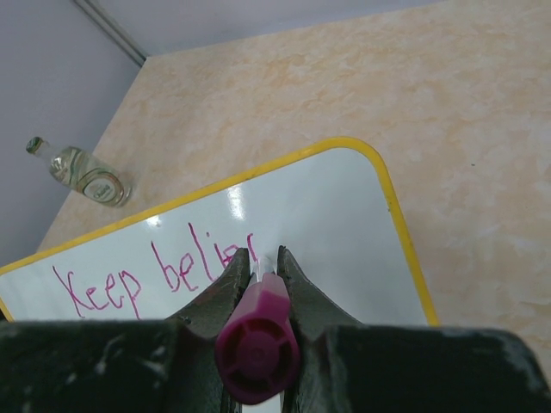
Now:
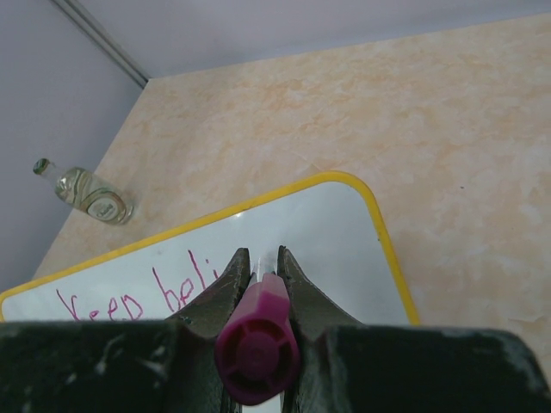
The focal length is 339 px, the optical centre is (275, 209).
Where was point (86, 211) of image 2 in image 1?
[82, 191]
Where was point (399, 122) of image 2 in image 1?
[407, 97]
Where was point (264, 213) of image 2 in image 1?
[265, 185]
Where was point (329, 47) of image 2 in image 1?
[333, 20]
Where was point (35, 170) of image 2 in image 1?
[28, 149]
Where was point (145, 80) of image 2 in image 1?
[143, 58]
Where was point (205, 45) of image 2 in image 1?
[204, 19]
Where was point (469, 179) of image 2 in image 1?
[481, 156]
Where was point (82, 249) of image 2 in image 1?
[80, 232]
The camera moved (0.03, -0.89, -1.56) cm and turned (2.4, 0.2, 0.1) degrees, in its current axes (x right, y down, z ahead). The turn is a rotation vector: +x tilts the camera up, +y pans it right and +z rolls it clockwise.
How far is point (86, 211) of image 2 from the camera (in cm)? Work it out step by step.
Match in image 1: (82, 191)
Lens distortion: small
With the camera's turn undone = (82, 191) rotated by (-2.4, -0.2, -0.1) degrees = (81, 206)
Shift in x = 81 − 86 = -5 px, too small to triangulate
Estimated depth ≈ 56.6 cm
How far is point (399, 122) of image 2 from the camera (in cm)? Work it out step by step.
Match in image 1: (407, 97)
Lens distortion: small
With the camera's turn undone = (407, 97) rotated by (-2.4, -0.2, -0.1) degrees = (404, 112)
Shift in y = 112 − 122 = -10 px
Pixels from centre = 112 − 209 = -97 px
Depth = (focal length × move down − pixels from centre × move ahead) / shift = (339 × (-0.89) − (-97) × (-1.56)) / (-10) = (-301.71 − 151.32) / (-10) = -453.03 / (-10) = 45.3 cm
